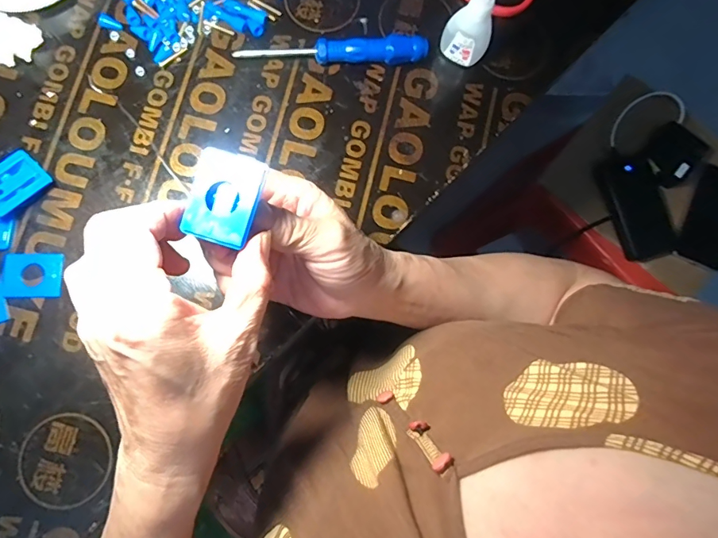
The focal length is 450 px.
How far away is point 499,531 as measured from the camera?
193mm

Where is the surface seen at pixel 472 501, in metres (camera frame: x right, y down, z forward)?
(0.051, 0.106, 0.207)

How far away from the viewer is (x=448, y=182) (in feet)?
1.190

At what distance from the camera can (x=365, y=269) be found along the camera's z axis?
0.277 metres

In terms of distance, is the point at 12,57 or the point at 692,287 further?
the point at 692,287

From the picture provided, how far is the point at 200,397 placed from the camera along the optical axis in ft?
0.644

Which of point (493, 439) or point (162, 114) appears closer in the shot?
point (493, 439)

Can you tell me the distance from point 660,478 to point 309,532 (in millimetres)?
165

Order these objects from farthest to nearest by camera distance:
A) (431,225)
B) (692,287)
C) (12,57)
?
(431,225) → (692,287) → (12,57)

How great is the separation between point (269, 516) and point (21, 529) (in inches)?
6.99

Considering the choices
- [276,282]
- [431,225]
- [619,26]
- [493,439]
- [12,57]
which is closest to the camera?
[493,439]

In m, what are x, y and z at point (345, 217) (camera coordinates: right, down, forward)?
(-0.009, -0.032, 0.275)

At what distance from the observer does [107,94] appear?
345mm

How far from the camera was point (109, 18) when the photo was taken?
1.158 ft

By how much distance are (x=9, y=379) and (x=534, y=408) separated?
34.8cm

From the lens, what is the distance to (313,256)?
25.7 centimetres

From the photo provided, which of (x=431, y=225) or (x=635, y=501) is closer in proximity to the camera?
(x=635, y=501)

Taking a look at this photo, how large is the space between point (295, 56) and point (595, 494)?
0.351 m

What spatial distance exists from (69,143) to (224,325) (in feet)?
0.802

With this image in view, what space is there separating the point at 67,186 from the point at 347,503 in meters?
0.304

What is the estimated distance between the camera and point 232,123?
35.2 cm

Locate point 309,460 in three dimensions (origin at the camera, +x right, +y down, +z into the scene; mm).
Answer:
(-32, 120, 277)

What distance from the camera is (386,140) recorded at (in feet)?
1.185
